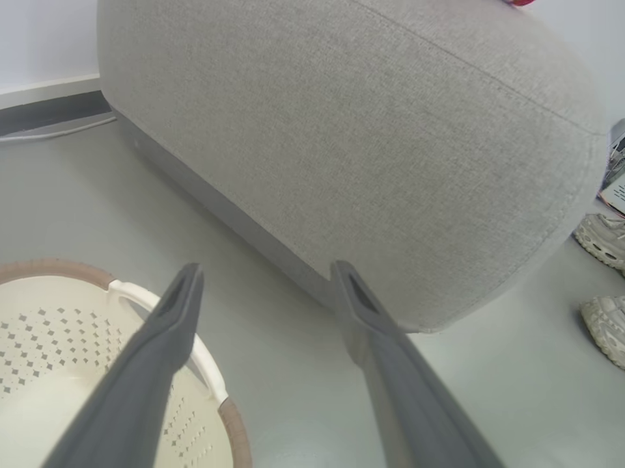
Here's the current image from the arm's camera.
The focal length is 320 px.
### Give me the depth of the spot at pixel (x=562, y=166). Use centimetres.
~23 centimetres

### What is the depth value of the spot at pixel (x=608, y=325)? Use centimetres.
~60 centimetres

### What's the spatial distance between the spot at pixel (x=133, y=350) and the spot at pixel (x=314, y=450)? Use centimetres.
~33 centimetres

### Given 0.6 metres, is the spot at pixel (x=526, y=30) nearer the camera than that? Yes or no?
yes

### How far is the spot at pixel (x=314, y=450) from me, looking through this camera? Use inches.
~13 inches

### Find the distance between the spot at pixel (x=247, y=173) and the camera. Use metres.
~0.32 metres

